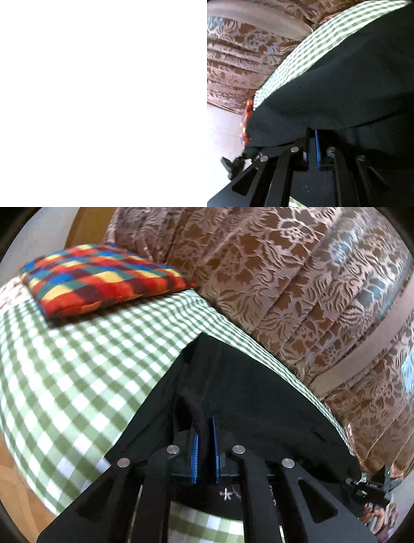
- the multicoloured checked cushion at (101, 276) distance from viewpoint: 19cm.
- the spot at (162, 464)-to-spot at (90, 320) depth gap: 12cm.
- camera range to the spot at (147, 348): 23cm.
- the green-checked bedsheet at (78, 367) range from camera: 14cm.
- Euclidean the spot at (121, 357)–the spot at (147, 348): 5cm.
